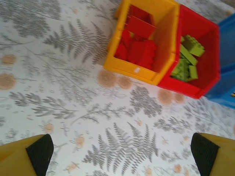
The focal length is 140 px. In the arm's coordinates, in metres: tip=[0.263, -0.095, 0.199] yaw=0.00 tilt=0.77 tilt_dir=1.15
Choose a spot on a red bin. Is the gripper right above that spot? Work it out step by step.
Red bin: at (210, 55)
Where the gripper would land: (83, 129)
Offset right in the image ≈ 0.274 m
Offset up in the image ≈ 0.162 m
Image right, in the arm's axes = (cos(yaw), sin(yaw)) = (cos(0.00), sin(0.00)) = (1.000, 0.000)
Image up, in the arm's axes = (-sin(yaw), cos(yaw)) = (0.000, 1.000)
Move = offset right · image right + offset up · image up = 0.274 · (1.000, 0.000) + 0.162 · (0.000, 1.000) = (0.274, 0.162) m
New position = tip + move = (0.263, -0.095) + (0.274, 0.162) = (0.537, 0.067) m
Length of the move = √(0.274² + 0.162²) = 0.318 m
Lined up (within 0.02 m)? 0.318 ≥ 0.02, so no
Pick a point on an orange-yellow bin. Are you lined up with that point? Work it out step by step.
Orange-yellow bin: at (129, 70)
Where the gripper would land: (83, 129)
Offset right in the image ≈ 0.078 m
Offset up in the image ≈ 0.111 m
Image right, in the arm's axes = (cos(yaw), sin(yaw)) = (cos(0.00), sin(0.00)) = (1.000, 0.000)
Image up, in the arm's axes = (-sin(yaw), cos(yaw)) = (0.000, 1.000)
Move = offset right · image right + offset up · image up = 0.078 · (1.000, 0.000) + 0.111 · (0.000, 1.000) = (0.078, 0.111) m
New position = tip + move = (0.263, -0.095) + (0.078, 0.111) = (0.341, 0.016) m
Length of the move = √(0.078² + 0.111²) = 0.136 m
Lined up (within 0.02 m)? 0.136 ≥ 0.02, so no
